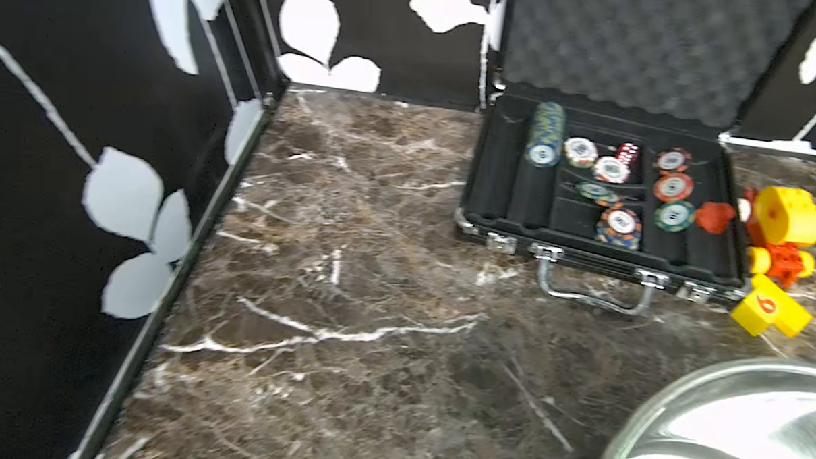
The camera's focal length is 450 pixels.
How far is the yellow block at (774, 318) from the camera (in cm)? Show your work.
Actual size ≈ 6.4 cm
Opposite edges: (747, 295), (794, 336)
Size in pixels = sqrt((794 - 747)^2 + (336 - 295)^2) = 62 px
Distance from the camera = focal length * actual size / size in pixels = 450 * 6.4 / 62 = 46.5 cm
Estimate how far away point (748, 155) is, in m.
0.598
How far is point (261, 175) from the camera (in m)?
0.520
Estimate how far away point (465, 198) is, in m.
0.475
